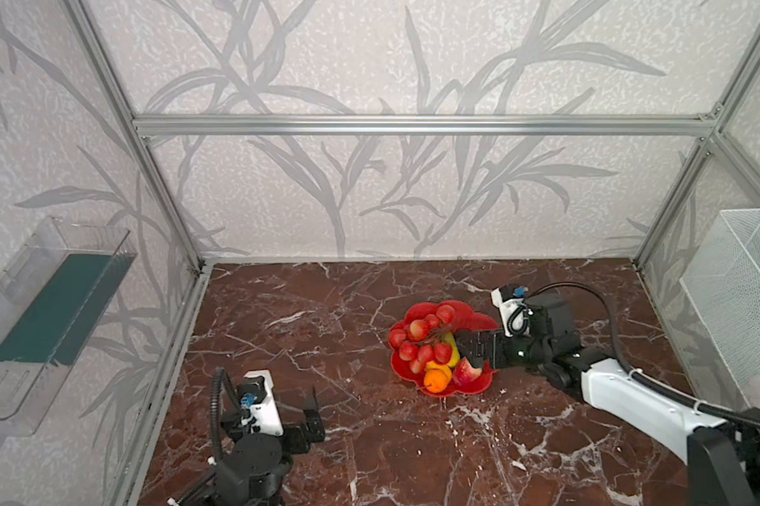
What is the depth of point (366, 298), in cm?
116.1
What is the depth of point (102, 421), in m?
0.903
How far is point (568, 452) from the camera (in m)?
0.913
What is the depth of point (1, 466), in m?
0.675
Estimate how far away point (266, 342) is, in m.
1.075
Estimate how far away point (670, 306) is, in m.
1.181
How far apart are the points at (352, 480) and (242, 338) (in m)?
0.427
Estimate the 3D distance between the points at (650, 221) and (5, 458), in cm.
138.8
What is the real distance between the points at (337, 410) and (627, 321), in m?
0.711
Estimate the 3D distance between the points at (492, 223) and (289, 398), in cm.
65.6
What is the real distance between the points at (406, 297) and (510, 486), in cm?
50.2
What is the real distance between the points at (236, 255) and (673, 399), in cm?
107.6
